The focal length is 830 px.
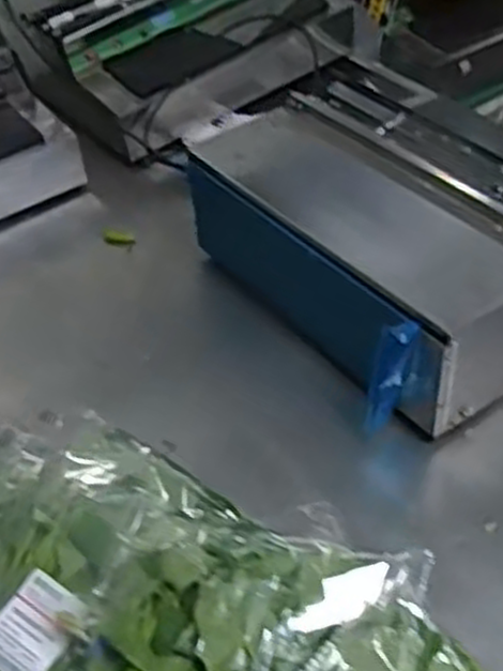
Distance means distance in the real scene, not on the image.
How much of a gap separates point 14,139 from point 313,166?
1.834ft

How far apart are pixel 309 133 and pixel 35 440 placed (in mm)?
567

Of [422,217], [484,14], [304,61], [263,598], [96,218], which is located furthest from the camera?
[484,14]

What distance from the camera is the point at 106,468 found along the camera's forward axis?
721 mm

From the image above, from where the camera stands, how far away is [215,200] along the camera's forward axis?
1.169m

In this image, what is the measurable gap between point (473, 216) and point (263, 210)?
24.5cm

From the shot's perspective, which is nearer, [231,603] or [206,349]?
[231,603]

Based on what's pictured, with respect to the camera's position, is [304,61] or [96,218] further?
[304,61]

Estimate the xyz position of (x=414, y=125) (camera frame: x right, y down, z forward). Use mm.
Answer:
(215, -269, 1142)

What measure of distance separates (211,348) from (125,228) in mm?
295

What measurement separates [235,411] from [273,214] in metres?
0.241

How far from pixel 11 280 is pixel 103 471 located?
598 millimetres

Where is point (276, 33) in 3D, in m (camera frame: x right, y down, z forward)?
(0.044, -0.502, 1.508)

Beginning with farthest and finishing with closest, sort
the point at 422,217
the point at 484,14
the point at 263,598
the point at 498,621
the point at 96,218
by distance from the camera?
1. the point at 484,14
2. the point at 96,218
3. the point at 422,217
4. the point at 498,621
5. the point at 263,598

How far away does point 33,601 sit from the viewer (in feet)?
2.123

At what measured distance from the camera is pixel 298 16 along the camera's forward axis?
4.942 ft

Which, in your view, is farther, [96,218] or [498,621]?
[96,218]

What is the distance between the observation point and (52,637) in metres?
0.634

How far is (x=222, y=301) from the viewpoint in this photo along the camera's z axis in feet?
3.891

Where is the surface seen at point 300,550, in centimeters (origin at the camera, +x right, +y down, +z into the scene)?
(3.4, 15.1, 56.8)

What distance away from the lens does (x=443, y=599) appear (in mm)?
790

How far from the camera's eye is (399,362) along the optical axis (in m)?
0.897

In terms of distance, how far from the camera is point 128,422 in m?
1.013
